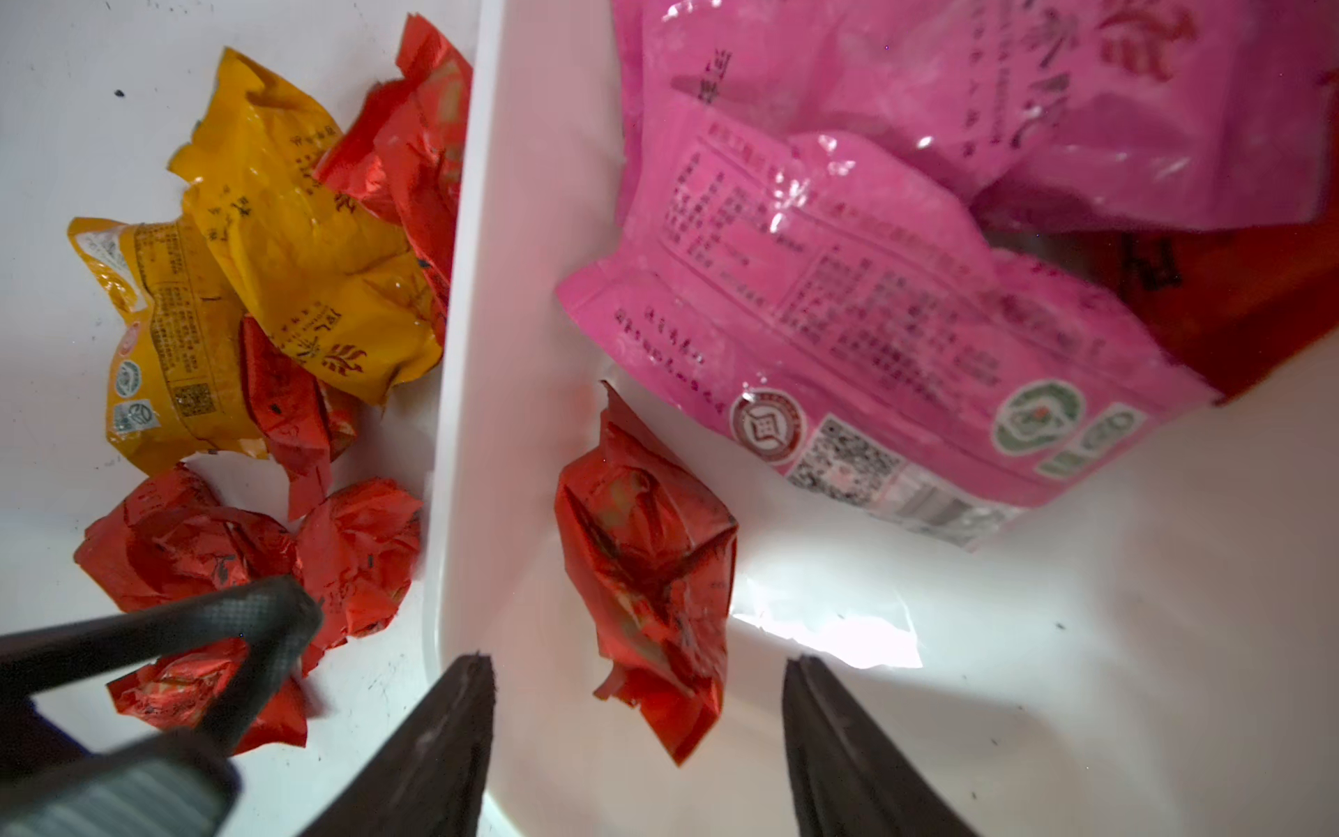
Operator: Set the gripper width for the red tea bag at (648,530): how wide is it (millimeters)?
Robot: Somewhere near 45 millimeters.
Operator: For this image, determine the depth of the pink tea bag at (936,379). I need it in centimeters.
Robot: Roughly 8.3 centimeters from the viewpoint.
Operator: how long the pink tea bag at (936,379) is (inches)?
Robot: Maybe 4.1 inches.
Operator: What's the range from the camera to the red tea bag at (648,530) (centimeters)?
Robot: 12.6 centimeters, roughly.
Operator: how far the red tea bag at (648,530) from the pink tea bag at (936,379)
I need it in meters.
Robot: About 0.076 meters apart.
